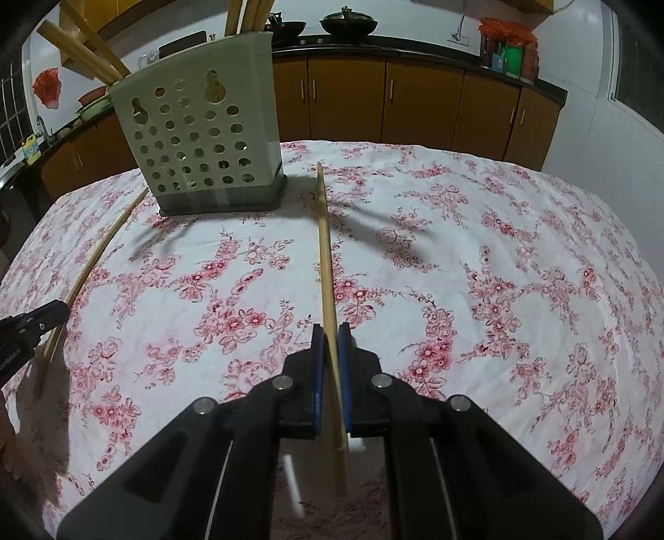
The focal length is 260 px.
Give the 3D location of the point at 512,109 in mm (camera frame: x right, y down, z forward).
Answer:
(1037, -921, 945)

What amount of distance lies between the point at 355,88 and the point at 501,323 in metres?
1.287

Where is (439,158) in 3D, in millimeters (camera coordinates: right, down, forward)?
(139, -144, 282)

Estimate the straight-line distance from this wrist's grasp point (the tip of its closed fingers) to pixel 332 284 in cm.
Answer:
3.8

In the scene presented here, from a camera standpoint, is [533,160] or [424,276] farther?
[533,160]

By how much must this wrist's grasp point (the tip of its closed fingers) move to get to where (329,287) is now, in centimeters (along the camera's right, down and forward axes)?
(-0.2, -2.7, 2.2)

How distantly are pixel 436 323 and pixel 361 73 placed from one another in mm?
1282

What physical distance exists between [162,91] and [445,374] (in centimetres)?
25.4

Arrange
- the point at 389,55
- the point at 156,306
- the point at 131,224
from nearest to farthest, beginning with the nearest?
1. the point at 156,306
2. the point at 131,224
3. the point at 389,55

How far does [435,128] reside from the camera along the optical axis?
3.756 feet

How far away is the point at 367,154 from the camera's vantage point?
0.898 feet

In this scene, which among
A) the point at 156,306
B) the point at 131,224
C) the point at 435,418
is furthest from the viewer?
the point at 131,224

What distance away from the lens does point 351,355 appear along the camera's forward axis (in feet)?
0.312

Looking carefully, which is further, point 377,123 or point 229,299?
point 377,123

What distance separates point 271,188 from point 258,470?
0.632 feet

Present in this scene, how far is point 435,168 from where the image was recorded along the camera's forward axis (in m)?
0.261

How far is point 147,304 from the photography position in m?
0.144

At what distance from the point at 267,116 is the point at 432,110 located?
4.282ft

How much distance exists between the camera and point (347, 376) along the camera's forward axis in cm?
8.3

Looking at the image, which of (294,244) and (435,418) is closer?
(435,418)

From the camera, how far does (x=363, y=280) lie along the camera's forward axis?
158mm

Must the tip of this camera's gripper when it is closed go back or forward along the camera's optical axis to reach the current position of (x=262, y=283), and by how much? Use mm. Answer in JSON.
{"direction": "forward", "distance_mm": 27}

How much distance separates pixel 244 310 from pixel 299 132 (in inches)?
52.30

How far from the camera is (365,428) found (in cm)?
6.3

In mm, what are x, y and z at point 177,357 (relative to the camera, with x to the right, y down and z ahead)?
(-88, 49, 122)

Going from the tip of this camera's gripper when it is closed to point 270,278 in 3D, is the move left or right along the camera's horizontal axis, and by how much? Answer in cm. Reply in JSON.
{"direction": "left", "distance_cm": 3.9}

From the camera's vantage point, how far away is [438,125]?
44.42 inches
